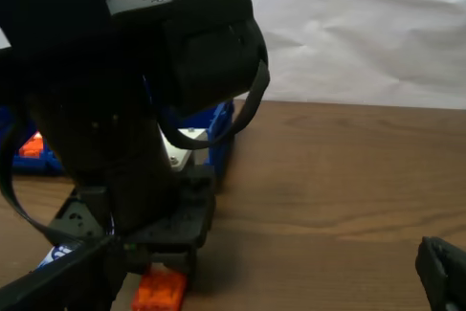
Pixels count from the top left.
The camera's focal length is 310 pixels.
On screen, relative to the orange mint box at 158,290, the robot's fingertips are higher.
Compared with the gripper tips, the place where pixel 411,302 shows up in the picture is lower.
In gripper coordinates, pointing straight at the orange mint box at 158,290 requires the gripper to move down.
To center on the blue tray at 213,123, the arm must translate left.
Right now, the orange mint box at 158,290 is 194 mm from the gripper tips.
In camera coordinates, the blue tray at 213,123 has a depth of 360 mm.
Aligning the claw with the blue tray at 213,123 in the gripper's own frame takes 75 mm left and 79 mm down.
